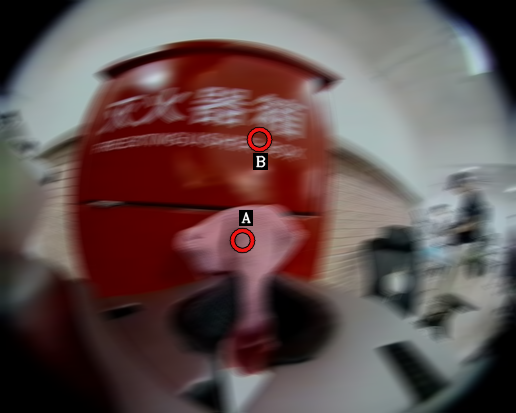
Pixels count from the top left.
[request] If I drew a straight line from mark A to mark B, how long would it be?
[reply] roughly 3.6 inches
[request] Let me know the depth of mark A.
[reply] roughly 3.8 inches
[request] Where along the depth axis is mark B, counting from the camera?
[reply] roughly 4.1 inches
